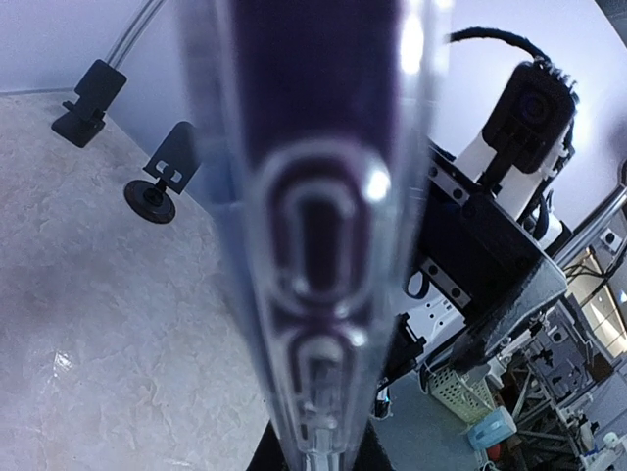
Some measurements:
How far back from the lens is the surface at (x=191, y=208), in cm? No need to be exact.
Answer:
59 cm
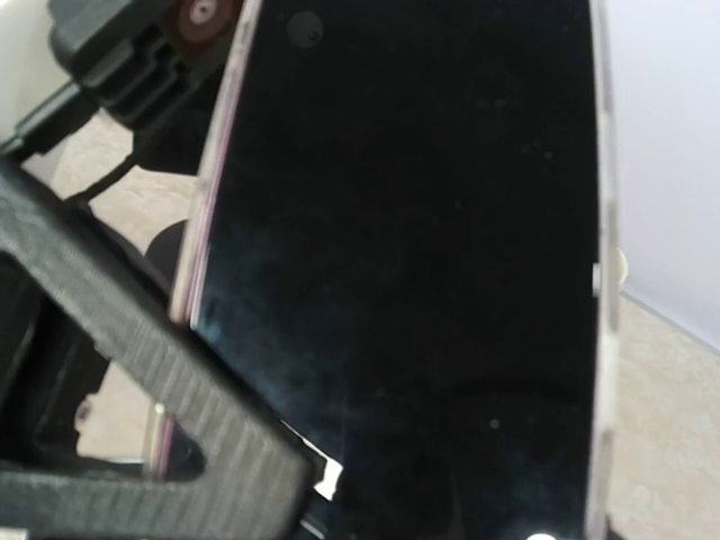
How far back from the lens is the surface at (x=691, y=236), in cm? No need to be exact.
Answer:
50 cm
